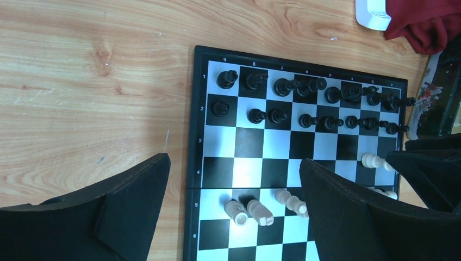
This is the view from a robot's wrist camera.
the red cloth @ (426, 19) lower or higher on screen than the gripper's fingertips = higher
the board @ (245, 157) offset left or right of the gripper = 11 millimetres to the right
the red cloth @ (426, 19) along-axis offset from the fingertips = 202 millimetres
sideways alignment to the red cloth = 224 millimetres to the right
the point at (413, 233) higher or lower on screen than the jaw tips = lower
